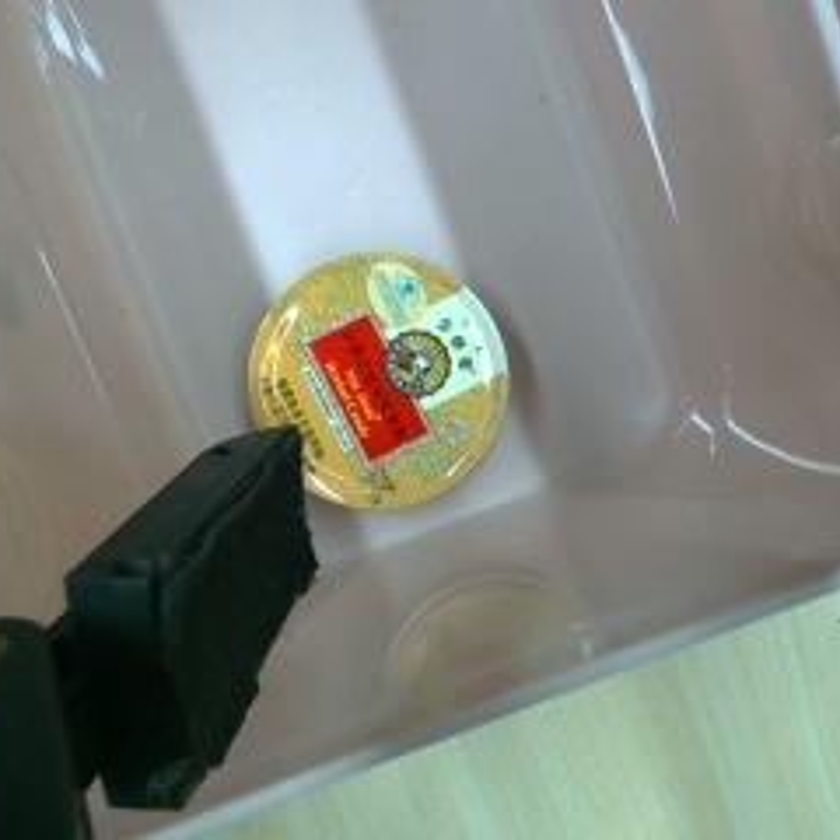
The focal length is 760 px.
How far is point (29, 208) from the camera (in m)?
0.219
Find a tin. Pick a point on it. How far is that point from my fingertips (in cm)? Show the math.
Where the fingertips would meet: pixel (583, 463), depth ≈ 11.2 cm
Tin: pixel (379, 379), depth ≈ 20.6 cm
Ahead = object depth - fingertip depth = 20.6 - 11.2 = 9.4 cm
Right of the fingertips ≈ -4.8 cm
Down from the fingertips ≈ -1.7 cm
Total distance = sqrt(ahead^2 + right^2 + down^2) = sqrt(9.4^2 + (-4.8)^2 + (-1.7)^2) = 10.7 cm
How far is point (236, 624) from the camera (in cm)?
7.9
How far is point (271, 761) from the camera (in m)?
0.109
